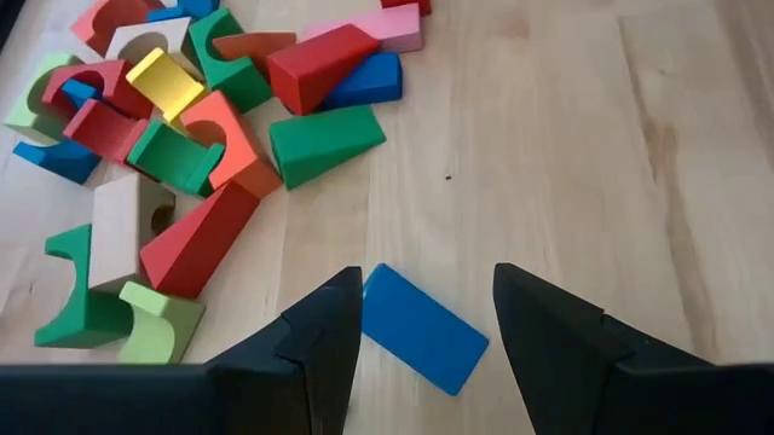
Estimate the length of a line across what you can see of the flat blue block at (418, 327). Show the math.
Real size ≈ 3.0 cm
Edges: (397, 357), (437, 301)
Apparent size = √((437 − 397)² + (357 − 301)²) = 69 px
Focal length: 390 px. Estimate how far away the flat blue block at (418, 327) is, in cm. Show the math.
Depth = focal length × real size ÷ apparent size = 390 × 3.0 ÷ 69 = 17.0 cm
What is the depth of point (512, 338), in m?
0.09
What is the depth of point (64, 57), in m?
0.27
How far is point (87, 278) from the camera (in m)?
0.20
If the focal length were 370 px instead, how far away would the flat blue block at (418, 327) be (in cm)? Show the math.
Depth = focal length × real size ÷ apparent size = 370 × 3.0 ÷ 69 = 16.1 cm
